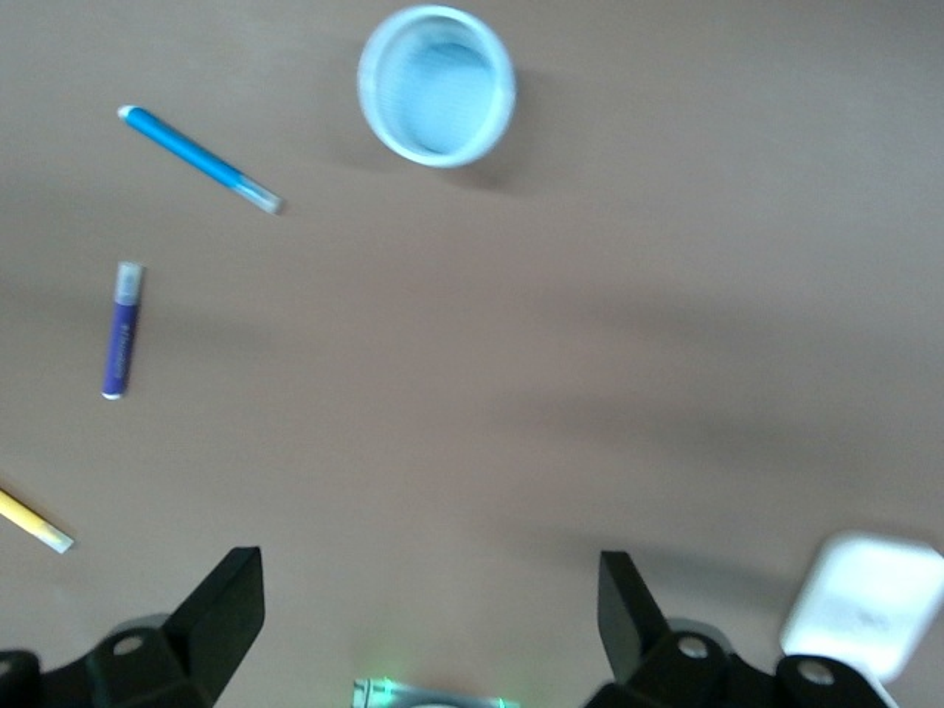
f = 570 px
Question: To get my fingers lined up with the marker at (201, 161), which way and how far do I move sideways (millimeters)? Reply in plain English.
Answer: I need to move sideways to line up with the marker at (201, 161), and the move is 202 mm left.

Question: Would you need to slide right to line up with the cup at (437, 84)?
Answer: no

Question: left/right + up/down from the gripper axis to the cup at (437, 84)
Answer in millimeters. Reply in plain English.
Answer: The in-plane displacement from the gripper axis to the cup at (437, 84) amounts to 15 mm left and 228 mm up.

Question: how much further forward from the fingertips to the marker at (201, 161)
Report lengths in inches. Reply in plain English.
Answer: For the fingertips to be even with the marker at (201, 161), the arm must advance 12.0 in.

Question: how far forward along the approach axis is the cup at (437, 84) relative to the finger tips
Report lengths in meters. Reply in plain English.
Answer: In the pointing direction, the distance still to close between the jaws and the cup at (437, 84) is 0.283 m.

